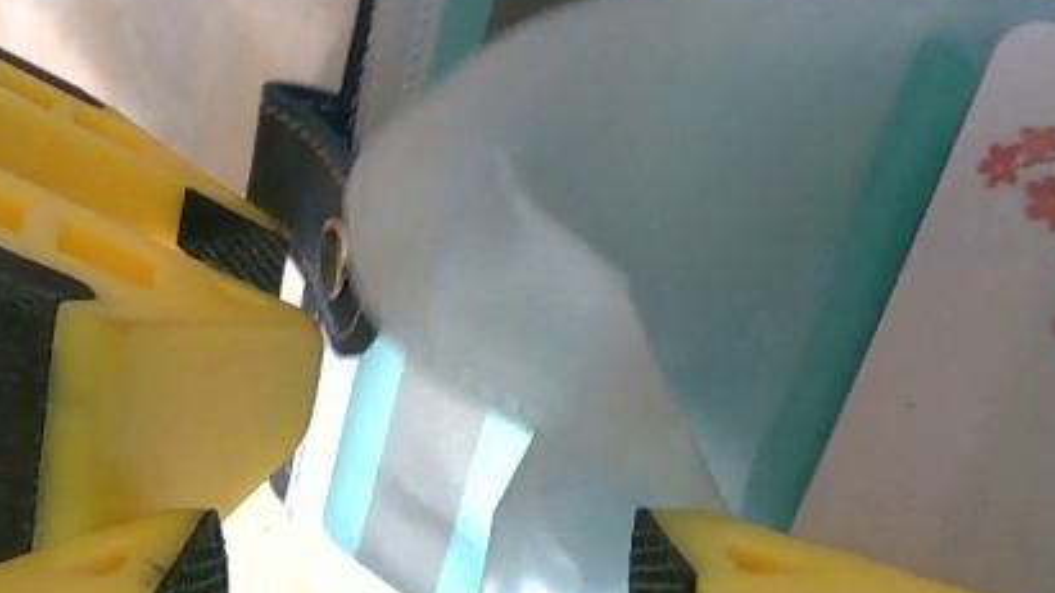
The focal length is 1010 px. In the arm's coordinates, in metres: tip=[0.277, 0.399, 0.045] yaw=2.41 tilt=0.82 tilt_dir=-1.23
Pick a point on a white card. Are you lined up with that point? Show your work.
White card: pixel (1035, 447)
Going straight down, the gripper lands at: (532, 508)
Error right in the image ≈ 0.043 m
Error up in the image ≈ 0.013 m
Image right, in the arm's axes = (cos(yaw), sin(yaw)) = (cos(2.41), sin(2.41)) = (-0.744, 0.668)
Image up, in the arm's axes = (-sin(yaw), cos(yaw)) = (-0.668, -0.744)
Move = error right × image right + error up × image up = 0.043 × (-0.744, 0.668) + 0.013 × (-0.668, -0.744) = (-0.041, 0.019) m
New position = tip + move = (0.277, 0.399) + (-0.041, 0.019) = (0.236, 0.418) m
Distance to move = √((-0.041)² + 0.019²) = 0.045 m
Lined up (within 0.02 m)? 0.045 ≥ 0.02, so no
